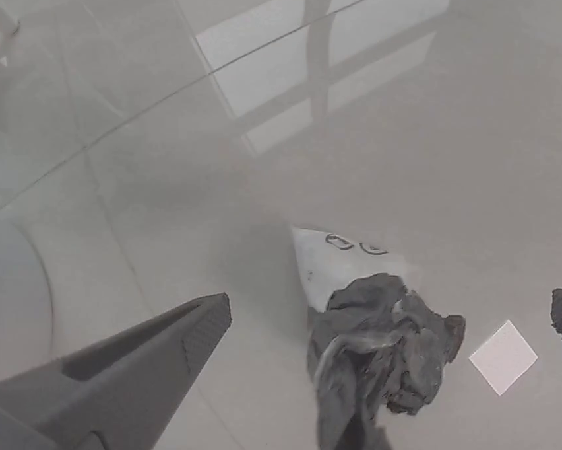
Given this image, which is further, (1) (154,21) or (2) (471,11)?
(1) (154,21)

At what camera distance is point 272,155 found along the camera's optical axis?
1.073ft

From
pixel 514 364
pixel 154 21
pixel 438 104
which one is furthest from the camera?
pixel 154 21

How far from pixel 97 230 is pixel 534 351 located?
432 mm

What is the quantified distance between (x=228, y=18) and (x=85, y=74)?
18.5cm

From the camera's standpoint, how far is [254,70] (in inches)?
13.47

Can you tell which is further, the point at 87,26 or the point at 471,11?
the point at 87,26

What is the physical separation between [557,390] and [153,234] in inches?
16.21

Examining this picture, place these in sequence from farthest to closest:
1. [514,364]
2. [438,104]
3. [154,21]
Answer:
[154,21] → [438,104] → [514,364]

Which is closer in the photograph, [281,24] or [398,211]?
[398,211]

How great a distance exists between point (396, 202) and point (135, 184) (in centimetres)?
25.3

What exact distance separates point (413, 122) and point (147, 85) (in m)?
0.290

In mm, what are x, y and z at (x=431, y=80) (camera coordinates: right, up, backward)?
(156, 150, -313)

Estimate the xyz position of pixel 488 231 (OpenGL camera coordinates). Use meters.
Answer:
(0.192, -0.015, -0.288)

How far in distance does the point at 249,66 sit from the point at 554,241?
36.9 centimetres

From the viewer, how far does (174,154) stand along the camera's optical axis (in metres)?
0.341

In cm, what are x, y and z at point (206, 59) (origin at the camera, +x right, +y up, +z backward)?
(-9.0, 17.3, -35.2)

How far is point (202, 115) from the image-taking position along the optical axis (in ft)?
1.124

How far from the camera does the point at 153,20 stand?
0.371 meters

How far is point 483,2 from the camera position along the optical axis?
0.315 metres

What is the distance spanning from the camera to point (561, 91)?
0.288 metres

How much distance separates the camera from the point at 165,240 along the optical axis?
331 millimetres

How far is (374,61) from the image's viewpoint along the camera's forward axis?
0.325 meters
